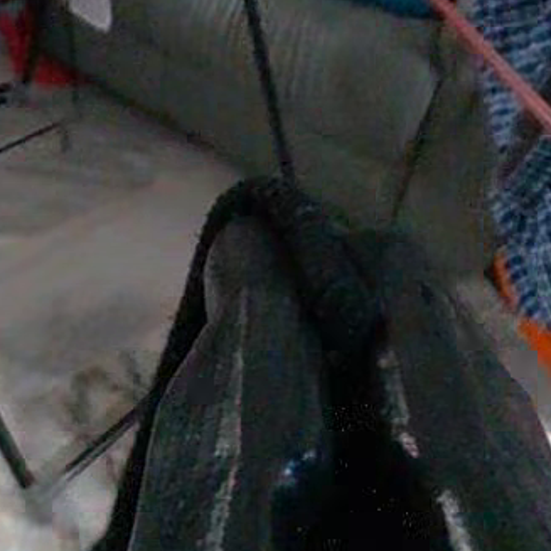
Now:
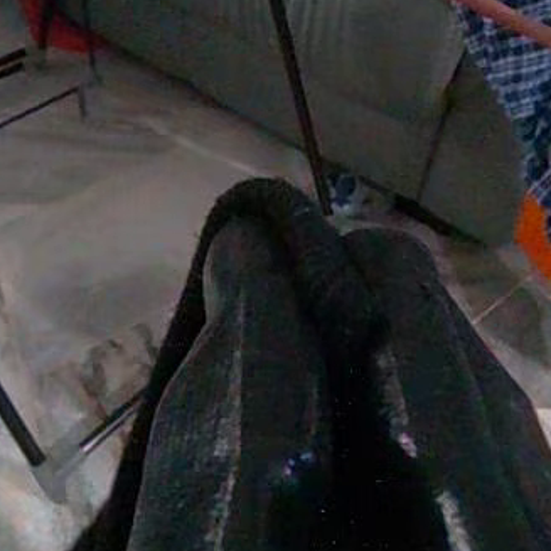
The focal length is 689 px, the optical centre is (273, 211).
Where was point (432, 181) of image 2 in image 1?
[401, 216]
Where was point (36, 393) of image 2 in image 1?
[20, 420]
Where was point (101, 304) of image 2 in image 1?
[85, 332]
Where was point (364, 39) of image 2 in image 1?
[341, 83]
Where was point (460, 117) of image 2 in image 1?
[430, 157]
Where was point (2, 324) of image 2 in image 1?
out of view
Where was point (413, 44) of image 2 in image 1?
[387, 89]
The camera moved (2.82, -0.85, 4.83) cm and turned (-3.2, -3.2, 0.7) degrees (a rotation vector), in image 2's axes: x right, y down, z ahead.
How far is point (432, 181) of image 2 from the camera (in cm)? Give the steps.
Match in image 1: (401, 216)
Lens distortion: small
Corrected for the turn = (401, 216) rotated by (3.2, 3.2, -0.7) degrees = (441, 175)
Parallax in x = 441 - 432 = 9 px, too small to triangulate
Depth ~ 106.0 cm
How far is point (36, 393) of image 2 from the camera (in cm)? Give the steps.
Match in image 1: (20, 420)
Lens distortion: small
Corrected for the turn = (20, 420) rotated by (3.2, 3.2, -0.7) degrees = (69, 378)
Parallax in x = 69 - 36 = 33 px
Pixels from centre = 69 - 273 = -204 px
Depth = (focal length * move right - pixels from centre * move ahead) / parallax = (689 * 2.82 - (-204) * 4.83) / 33 = (1942.98 - (-985.32)) / 33 = 2928.3 / 33 = 88.7 cm
